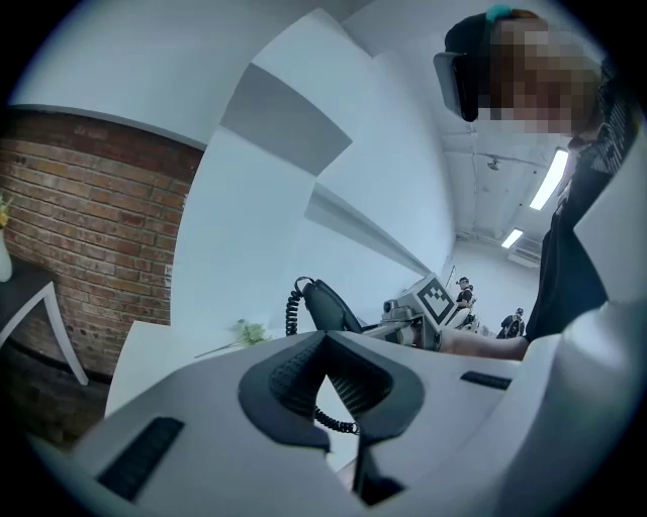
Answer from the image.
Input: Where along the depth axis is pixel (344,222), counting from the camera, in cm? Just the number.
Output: 80.3
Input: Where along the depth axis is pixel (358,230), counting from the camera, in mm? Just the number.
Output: 888
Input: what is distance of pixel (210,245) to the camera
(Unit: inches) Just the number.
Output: 14.1
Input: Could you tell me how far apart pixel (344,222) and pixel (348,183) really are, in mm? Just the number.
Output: 243
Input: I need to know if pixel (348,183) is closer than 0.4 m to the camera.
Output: no
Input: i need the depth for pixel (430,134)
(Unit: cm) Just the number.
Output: 99.9
